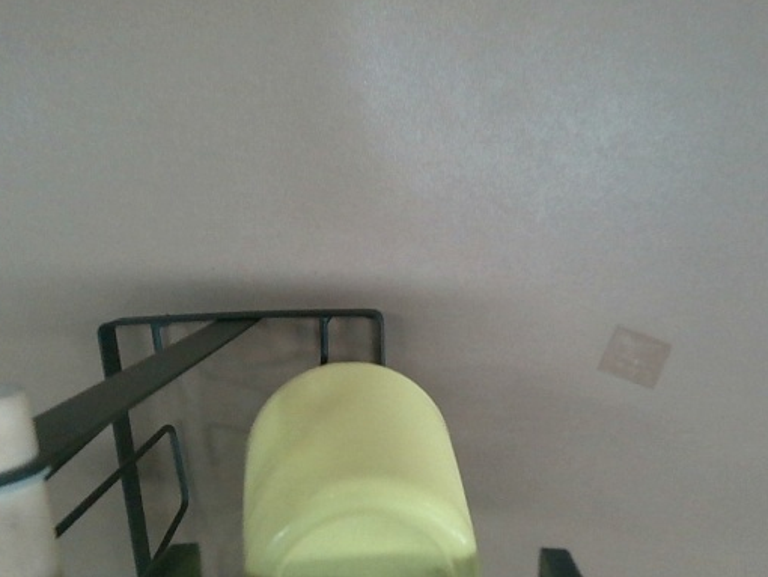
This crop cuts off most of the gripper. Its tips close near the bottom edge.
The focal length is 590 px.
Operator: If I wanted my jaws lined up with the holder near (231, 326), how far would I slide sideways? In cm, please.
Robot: 7.1 to the left
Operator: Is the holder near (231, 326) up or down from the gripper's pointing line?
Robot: up
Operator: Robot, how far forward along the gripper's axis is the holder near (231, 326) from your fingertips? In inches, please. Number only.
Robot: 4.2
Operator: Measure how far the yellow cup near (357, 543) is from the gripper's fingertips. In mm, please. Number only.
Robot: 29
